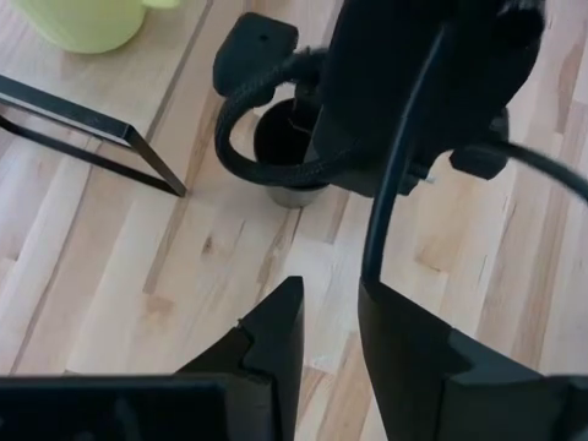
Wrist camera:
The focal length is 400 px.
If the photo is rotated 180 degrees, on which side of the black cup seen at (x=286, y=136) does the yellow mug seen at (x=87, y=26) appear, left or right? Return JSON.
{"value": "right"}
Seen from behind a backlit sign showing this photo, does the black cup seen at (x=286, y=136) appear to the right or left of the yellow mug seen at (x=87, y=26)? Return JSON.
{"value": "left"}
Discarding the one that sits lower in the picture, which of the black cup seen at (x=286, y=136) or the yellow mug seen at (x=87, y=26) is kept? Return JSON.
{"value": "the yellow mug"}
